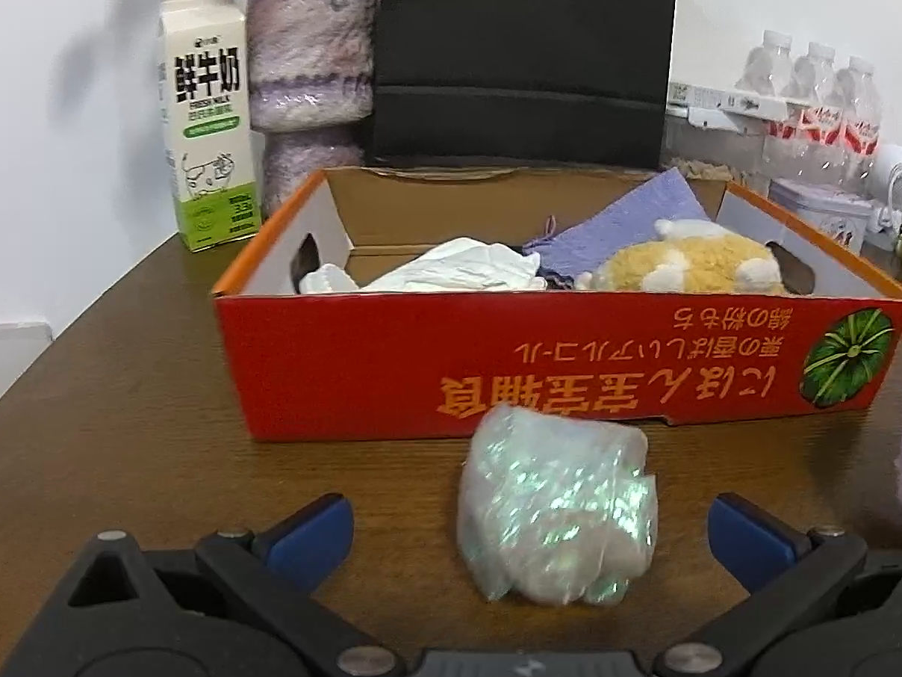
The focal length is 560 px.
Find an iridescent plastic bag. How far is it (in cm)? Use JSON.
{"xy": [556, 498], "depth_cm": 14.3}
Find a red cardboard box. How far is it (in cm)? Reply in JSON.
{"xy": [319, 366], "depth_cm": 20.5}
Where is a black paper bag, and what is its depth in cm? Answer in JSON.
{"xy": [527, 16], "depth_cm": 40.3}
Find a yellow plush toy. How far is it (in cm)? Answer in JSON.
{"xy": [697, 255], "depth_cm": 26.7}
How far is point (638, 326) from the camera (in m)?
0.217
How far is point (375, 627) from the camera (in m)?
0.156
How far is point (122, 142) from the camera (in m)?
0.498
